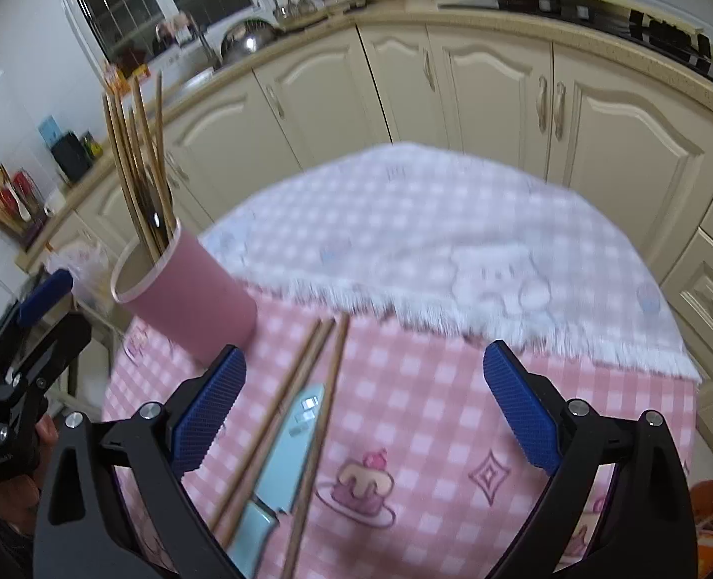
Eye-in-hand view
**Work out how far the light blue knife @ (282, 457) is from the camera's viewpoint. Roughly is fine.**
7 inches

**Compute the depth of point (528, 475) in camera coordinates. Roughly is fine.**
5 inches

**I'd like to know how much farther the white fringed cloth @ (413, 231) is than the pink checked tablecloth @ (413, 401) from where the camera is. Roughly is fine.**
3 inches

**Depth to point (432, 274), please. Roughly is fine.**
9 inches

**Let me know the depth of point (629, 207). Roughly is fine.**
18 inches

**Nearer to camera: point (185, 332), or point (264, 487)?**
point (264, 487)

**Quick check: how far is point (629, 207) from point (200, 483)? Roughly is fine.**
32 inches

